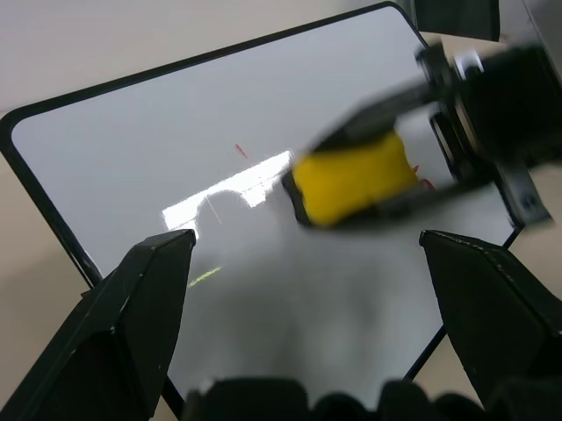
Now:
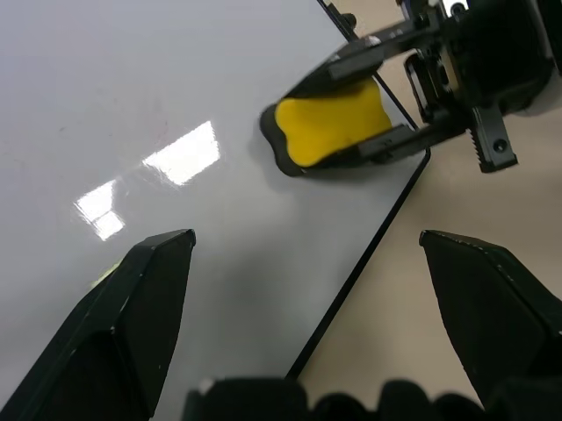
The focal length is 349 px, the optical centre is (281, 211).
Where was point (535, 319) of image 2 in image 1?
on the gripper
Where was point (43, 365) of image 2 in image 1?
on the gripper
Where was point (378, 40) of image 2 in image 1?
moved
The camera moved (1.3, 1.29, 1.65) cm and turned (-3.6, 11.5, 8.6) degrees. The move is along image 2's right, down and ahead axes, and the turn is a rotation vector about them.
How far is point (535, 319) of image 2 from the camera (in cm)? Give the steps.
Same point in image 1: it moves with the camera, so can't triangulate
Depth by eye ≈ 6.0 cm
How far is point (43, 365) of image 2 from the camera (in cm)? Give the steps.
Same point in image 1: it moves with the camera, so can't triangulate
Depth by eye ≈ 5.5 cm
